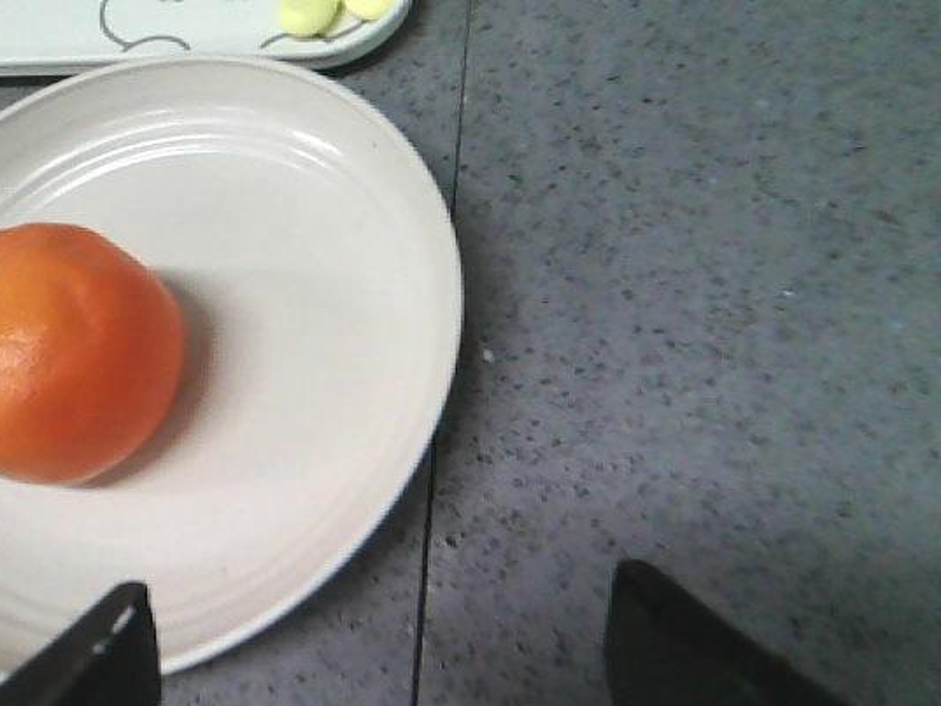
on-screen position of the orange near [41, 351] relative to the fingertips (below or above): above
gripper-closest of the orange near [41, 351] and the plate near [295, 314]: orange
